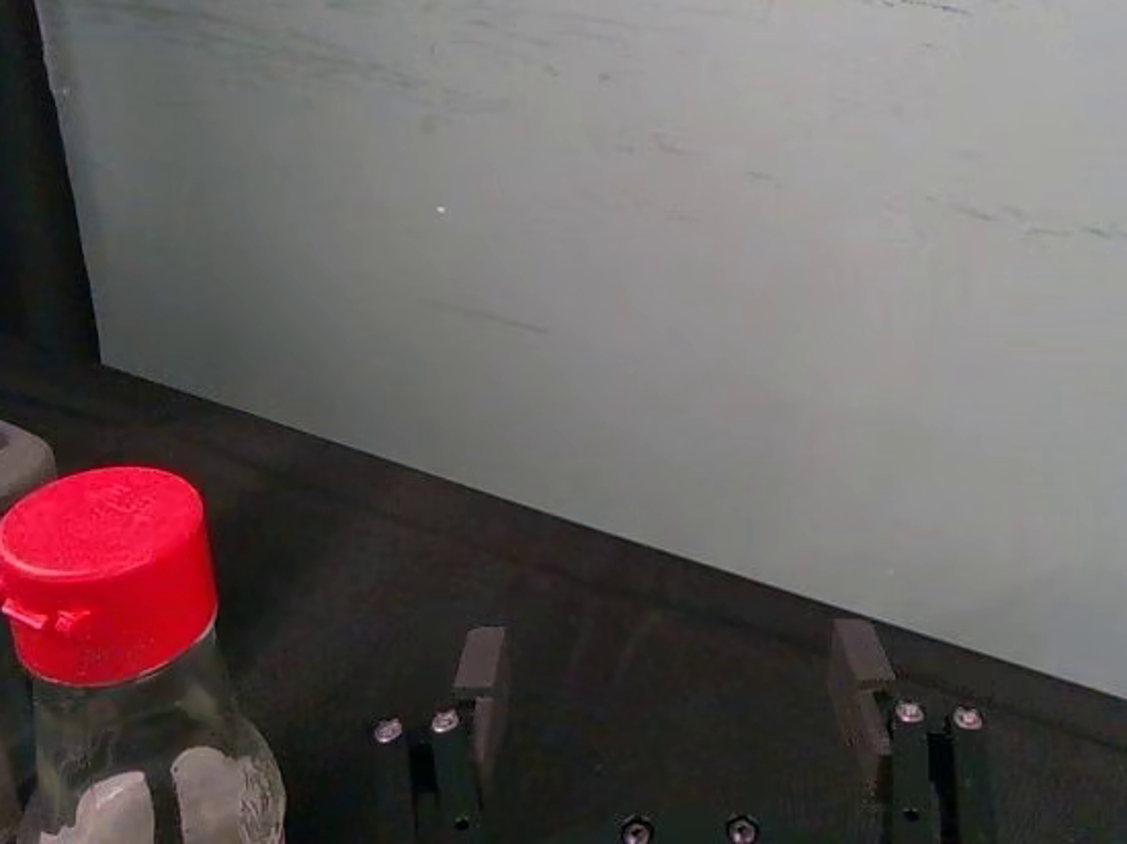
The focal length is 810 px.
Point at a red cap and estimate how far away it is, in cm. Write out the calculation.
Location: (103, 578)
Edge pixels: (83, 473), (115, 682)
Size in the image = √((115 - 83)² + (682 - 473)²) = 211 px
Actual size ≈ 3.4 cm
Distance from the camera = focal length · actual size / size in the image = 810 · 3.4 / 211 = 13.1 cm
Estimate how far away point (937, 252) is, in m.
0.58
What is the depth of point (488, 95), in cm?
63.9
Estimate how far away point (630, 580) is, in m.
0.38
